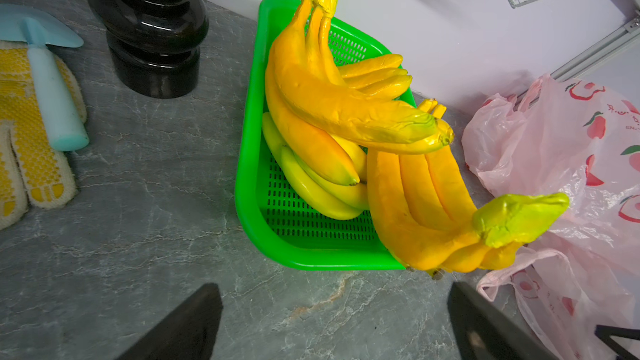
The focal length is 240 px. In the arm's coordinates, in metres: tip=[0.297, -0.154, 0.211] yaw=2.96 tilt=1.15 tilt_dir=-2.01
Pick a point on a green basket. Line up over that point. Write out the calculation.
Green basket: at (296, 223)
Spot straight below the gripper: (232, 323)
Error right in the image: about 0.055 m
Error up in the image: about 0.104 m
Image right, in the arm's axes = (cos(yaw), sin(yaw)) = (cos(2.96), sin(2.96)) = (-0.984, 0.181)
Image up, in the arm's axes = (-sin(yaw), cos(yaw)) = (-0.181, -0.984)
Move = error right * image right + error up * image up = 0.055 * (-0.984, 0.181) + 0.104 * (-0.181, -0.984) = (-0.073, -0.092) m
New position = tip + move = (0.297, -0.154) + (-0.073, -0.092) = (0.224, -0.246) m
Distance to move = sqrt((-0.073)^2 + (-0.092)^2) = 0.117 m
Lined up to begin with (within 0.02 m)? 0.117 >= 0.02, so no
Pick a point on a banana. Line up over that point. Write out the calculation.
Banana: at (327, 205)
Spot straight below the gripper: (232, 323)
Error right in the image: about 0.073 m
Error up in the image: about 0.110 m
Image right, in the arm's axes = (cos(yaw), sin(yaw)) = (cos(2.96), sin(2.96)) = (-0.984, 0.181)
Image up, in the arm's axes = (-sin(yaw), cos(yaw)) = (-0.181, -0.984)
Move = error right * image right + error up * image up = 0.073 * (-0.984, 0.181) + 0.110 * (-0.181, -0.984) = (-0.092, -0.095) m
New position = tip + move = (0.297, -0.154) + (-0.092, -0.095) = (0.205, -0.249) m
Distance to move = sqrt((-0.092)^2 + (-0.095)^2) = 0.132 m
Lined up to begin with (within 0.02 m)? 0.132 >= 0.02, so no
